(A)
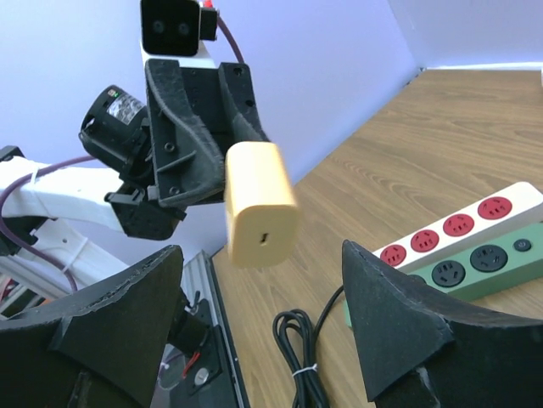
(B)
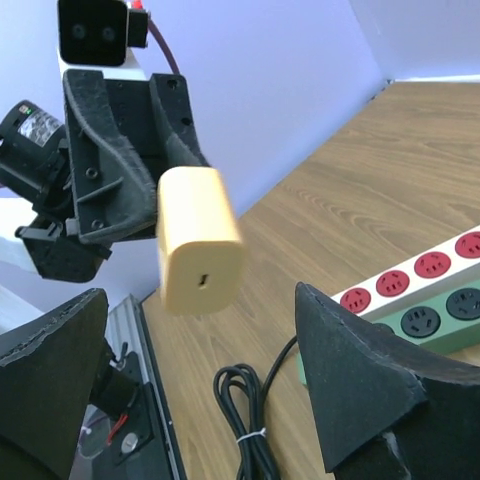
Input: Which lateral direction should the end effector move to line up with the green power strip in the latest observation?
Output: right
